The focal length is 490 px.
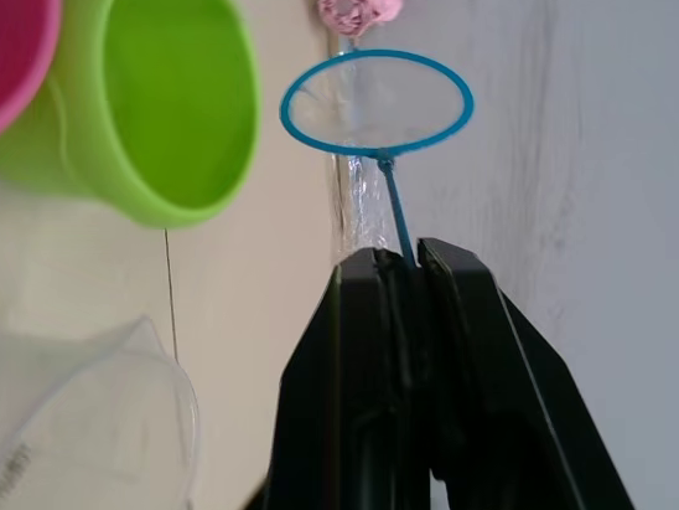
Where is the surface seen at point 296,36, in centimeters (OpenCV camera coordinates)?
(-4.2, -21.3, 46.8)

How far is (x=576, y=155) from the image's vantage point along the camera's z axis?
55.6 centimetres

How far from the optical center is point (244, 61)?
8.86 inches

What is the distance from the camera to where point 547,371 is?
62mm

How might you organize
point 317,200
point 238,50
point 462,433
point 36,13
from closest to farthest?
point 462,433
point 36,13
point 238,50
point 317,200

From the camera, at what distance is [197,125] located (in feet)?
0.80

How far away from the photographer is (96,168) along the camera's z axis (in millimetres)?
178

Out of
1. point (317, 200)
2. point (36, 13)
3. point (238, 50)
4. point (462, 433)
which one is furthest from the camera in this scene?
point (317, 200)

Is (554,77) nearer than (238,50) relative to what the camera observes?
No

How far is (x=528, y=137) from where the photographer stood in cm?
57.1

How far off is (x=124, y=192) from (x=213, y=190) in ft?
0.17

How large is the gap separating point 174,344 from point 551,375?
312 mm

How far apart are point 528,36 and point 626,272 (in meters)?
0.29

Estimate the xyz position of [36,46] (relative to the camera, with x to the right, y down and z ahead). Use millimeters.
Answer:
(-91, -63, 145)

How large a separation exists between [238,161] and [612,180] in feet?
1.56

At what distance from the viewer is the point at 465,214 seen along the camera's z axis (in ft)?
2.09

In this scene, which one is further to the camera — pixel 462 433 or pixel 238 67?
pixel 238 67

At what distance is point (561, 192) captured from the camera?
22.79 inches

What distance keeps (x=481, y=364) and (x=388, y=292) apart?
0.02 m

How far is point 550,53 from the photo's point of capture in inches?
21.15

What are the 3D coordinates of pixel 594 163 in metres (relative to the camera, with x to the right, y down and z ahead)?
(0.293, -0.106, 0.549)

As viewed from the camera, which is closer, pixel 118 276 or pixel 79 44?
pixel 79 44

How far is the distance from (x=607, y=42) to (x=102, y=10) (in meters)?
0.53
